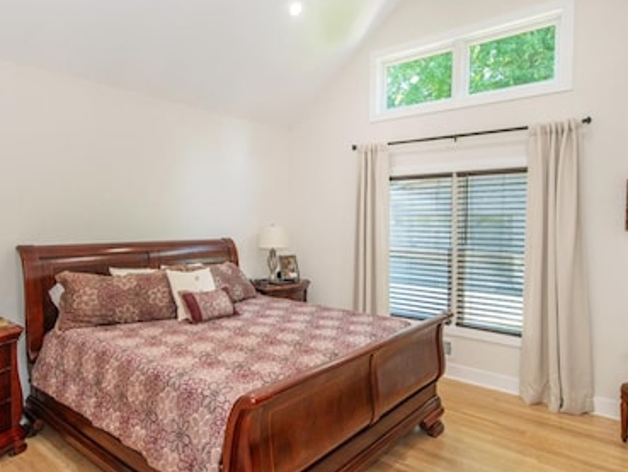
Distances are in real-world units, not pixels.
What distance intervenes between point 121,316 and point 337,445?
5.53 feet

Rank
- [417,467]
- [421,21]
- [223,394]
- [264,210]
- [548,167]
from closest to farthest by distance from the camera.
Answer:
[223,394] < [417,467] < [548,167] < [421,21] < [264,210]

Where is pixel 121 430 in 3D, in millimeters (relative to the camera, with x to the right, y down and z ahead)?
(-977, 978, 2230)

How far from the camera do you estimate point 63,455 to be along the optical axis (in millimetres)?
2752

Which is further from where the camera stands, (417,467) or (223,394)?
(417,467)

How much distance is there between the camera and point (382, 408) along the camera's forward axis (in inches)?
102

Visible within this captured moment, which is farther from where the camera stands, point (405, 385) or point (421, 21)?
point (421, 21)

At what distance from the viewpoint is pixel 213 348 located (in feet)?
8.32

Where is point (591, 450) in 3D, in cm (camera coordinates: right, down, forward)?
(178, 138, 293)

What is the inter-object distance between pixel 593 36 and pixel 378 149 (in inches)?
75.9

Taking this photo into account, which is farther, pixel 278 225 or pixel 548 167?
pixel 278 225

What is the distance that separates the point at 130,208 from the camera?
3.86 metres

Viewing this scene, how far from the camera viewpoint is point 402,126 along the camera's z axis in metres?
4.42

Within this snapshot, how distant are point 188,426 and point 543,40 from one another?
3.92 meters

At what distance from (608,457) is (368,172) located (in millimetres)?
2933

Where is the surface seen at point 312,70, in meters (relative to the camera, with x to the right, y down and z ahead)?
(-0.03, -1.72, 4.58)

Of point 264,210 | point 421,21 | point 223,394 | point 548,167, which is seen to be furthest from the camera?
point 264,210

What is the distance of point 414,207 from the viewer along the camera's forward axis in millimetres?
4446

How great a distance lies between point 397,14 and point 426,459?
3983 mm

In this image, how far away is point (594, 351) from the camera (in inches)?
138

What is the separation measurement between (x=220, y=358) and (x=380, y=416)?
993 millimetres

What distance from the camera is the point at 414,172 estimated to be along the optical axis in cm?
437

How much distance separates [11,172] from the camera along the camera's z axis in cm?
312
